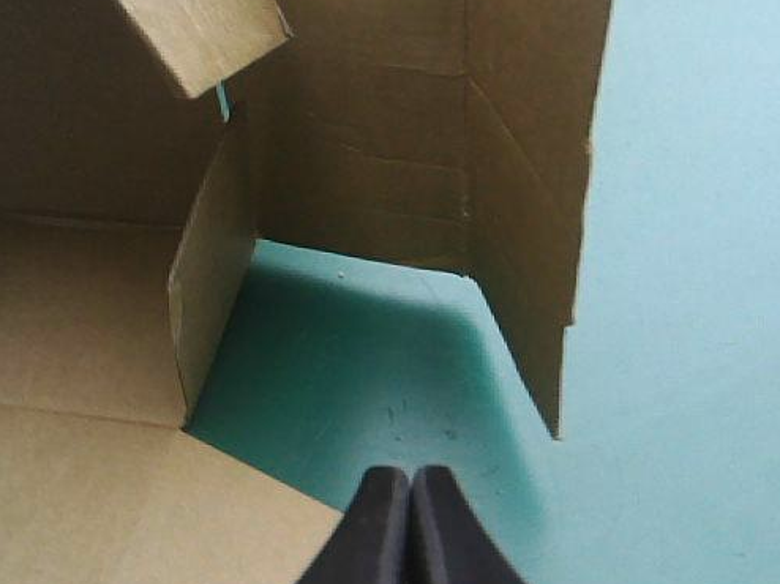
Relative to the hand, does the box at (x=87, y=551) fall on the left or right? Left
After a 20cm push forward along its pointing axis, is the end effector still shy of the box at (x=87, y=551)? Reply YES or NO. NO
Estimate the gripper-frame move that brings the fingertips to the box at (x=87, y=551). Left by 11.0cm, down by 10.0cm, forward by 12.4cm
